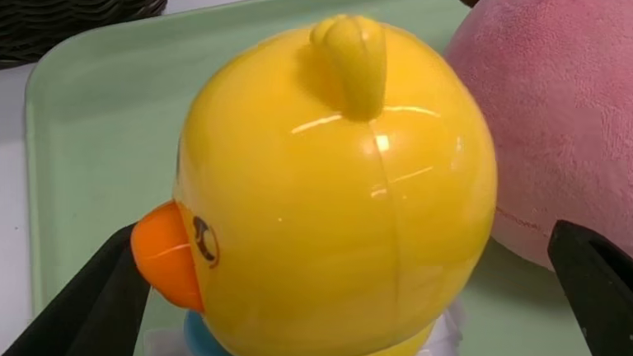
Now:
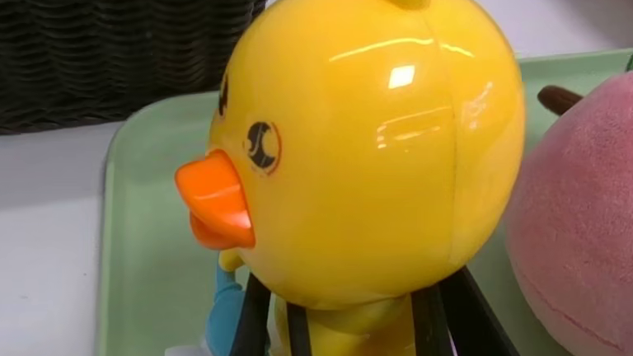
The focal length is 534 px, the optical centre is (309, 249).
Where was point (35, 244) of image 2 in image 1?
out of view
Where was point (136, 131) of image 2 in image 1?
[53, 70]
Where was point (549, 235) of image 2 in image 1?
hidden
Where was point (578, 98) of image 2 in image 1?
out of view
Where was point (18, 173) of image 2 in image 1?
out of view
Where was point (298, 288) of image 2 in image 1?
moved
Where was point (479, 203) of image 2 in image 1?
moved
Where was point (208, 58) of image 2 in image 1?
out of view
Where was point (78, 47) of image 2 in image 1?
out of view
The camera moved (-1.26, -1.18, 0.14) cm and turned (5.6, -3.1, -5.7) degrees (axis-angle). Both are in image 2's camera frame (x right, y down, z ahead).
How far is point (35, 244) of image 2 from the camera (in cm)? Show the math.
In image 1: out of view, so can't triangulate
Depth ≈ 21.7 cm
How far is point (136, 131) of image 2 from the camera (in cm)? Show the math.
In image 1: (53, 70)
Lens distortion: small
With the camera's turn undone = (53, 70) rotated by (-5.6, 3.1, 5.7) degrees = (110, 108)
Shift in x = 110 - 136 = -26 px
Pixels from centre = 110 - 309 = -199 px
Depth = (focal length * move right - pixels from centre * move ahead) / shift = (534 * (-1.26) - (-199) * 0.14) / (-26) = (-672.84 - (-27.86)) / (-26) = -644.98 / (-26) = 24.8 cm
